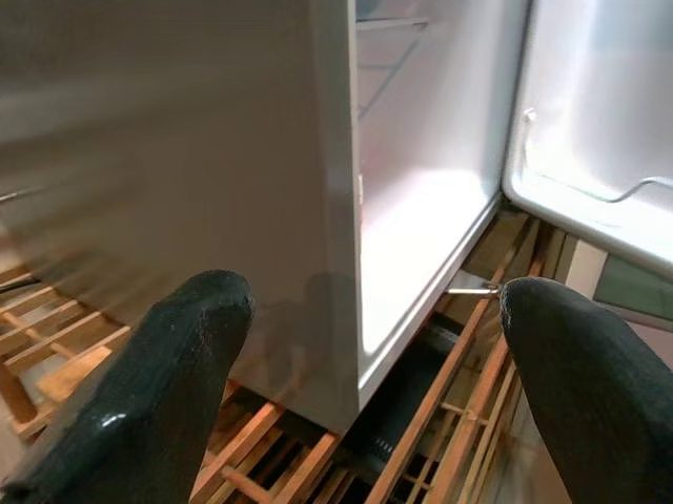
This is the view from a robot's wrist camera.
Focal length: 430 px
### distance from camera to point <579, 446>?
2.8 inches

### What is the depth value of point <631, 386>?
2.4 inches

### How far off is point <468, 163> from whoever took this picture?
20.9 inches

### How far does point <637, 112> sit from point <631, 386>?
17.2 inches

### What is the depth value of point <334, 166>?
7.4 inches

